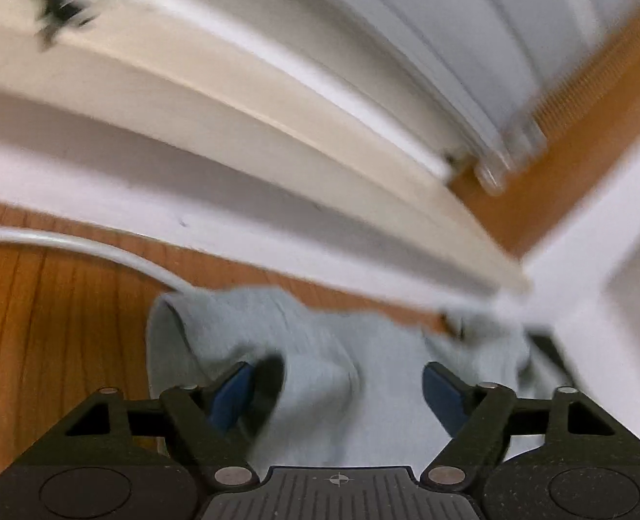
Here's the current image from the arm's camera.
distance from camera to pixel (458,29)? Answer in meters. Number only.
0.218
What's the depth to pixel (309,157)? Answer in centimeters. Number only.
14.2
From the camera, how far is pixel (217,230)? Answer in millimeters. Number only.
208
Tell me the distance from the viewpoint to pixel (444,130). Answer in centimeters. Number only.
32.3
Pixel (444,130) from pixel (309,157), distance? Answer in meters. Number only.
0.235
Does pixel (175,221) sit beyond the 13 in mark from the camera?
No
